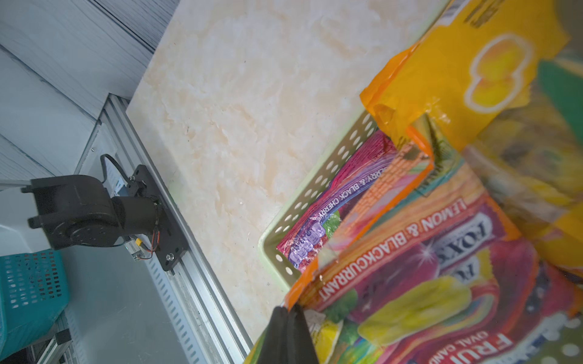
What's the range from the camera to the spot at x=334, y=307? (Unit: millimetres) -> approximately 93 millimetres
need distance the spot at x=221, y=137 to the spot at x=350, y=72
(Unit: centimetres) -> approximately 21.2 centimetres
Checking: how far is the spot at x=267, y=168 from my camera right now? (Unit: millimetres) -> approximately 293 millimetres
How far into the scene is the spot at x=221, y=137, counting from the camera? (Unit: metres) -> approximately 0.335 metres
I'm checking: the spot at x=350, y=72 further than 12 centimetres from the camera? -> yep
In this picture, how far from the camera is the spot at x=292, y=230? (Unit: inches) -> approximately 7.8 inches
